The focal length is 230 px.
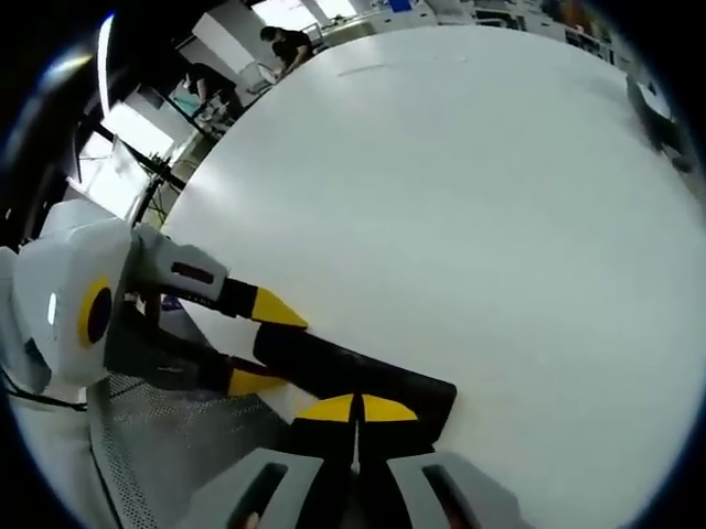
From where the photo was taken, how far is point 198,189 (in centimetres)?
46.2

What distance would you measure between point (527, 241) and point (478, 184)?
6.0cm

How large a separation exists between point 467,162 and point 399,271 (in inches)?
4.49

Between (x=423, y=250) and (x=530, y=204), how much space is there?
0.302 feet

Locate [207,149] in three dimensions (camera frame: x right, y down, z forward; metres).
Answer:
(-1.266, -1.158, 1.463)

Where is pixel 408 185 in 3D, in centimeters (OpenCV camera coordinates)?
(4.4, -8.1, 17.7)

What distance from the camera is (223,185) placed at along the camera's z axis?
1.198 ft

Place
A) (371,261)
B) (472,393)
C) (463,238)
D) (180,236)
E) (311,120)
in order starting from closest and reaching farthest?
(472,393)
(463,238)
(371,261)
(311,120)
(180,236)

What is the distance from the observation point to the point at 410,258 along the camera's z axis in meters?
0.155

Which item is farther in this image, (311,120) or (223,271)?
(311,120)

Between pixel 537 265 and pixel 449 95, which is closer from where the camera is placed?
pixel 537 265

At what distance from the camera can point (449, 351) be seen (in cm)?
12.4

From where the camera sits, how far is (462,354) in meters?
0.120

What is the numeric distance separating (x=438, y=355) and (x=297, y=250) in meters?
0.146

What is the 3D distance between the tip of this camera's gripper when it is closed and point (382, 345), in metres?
0.023

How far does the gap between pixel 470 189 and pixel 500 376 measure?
13.3cm

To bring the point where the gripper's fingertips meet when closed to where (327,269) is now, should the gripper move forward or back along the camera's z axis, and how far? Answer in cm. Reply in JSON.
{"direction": "forward", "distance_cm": 5.4}

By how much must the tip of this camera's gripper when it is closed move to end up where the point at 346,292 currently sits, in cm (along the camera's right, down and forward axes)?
(-1.7, -4.9, 3.9)

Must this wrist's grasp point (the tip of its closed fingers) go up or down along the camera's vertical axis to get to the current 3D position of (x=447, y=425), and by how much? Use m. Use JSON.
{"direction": "down", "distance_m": 0.026}

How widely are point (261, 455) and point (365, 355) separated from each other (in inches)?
3.66

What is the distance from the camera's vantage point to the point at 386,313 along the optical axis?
0.149m

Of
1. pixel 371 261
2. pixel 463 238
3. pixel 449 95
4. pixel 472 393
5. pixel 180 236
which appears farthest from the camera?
pixel 180 236

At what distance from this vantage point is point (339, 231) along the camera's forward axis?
190 millimetres

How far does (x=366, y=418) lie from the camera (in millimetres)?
80

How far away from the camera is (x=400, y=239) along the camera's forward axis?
16.3 centimetres

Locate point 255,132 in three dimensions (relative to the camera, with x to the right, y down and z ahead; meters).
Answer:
(-0.229, -0.347, 0.417)

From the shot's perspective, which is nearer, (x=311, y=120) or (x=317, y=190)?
(x=317, y=190)
